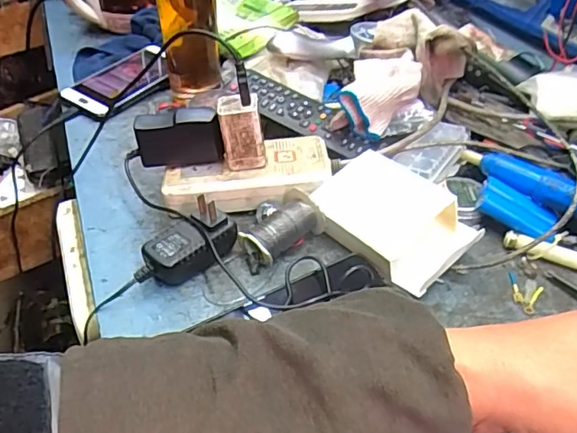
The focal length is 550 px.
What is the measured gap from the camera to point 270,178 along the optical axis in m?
0.477

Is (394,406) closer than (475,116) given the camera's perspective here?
Yes

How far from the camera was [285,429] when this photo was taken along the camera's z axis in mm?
256

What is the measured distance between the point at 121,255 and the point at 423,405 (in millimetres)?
289

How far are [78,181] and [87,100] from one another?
14.4cm

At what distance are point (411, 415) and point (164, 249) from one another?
0.237 m

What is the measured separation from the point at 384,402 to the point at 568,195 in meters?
0.283

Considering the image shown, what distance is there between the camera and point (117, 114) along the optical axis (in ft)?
2.063

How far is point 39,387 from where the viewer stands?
267 millimetres

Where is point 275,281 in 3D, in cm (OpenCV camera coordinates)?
(-1.0, 5.1, 42.8)

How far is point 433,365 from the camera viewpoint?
25.7 cm

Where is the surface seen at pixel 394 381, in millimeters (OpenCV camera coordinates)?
(50, 77, 256)

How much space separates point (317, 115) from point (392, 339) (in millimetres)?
337

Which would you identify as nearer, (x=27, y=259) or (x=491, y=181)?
(x=491, y=181)

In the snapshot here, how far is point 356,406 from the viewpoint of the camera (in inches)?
9.91

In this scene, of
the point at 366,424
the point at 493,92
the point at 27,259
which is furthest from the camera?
the point at 27,259

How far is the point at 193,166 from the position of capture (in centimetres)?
48.9

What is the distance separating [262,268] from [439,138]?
0.216m

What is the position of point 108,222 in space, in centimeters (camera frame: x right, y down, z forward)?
(-16.1, 0.5, 48.8)

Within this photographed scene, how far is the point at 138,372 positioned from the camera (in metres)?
0.270

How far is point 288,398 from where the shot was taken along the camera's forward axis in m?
0.265

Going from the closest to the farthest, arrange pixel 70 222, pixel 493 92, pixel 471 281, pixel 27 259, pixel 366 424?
pixel 366 424
pixel 471 281
pixel 70 222
pixel 493 92
pixel 27 259
